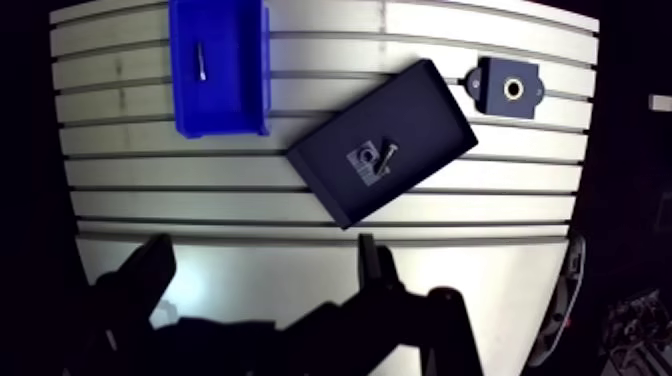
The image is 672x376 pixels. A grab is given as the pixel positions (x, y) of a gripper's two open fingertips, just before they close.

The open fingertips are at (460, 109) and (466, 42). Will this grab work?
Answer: No

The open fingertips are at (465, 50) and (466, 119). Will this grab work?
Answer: No

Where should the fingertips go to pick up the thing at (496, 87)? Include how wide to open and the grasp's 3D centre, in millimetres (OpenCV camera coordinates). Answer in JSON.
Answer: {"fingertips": [[496, 119], [501, 52]], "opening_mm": 90, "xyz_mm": [219, -146, 451]}

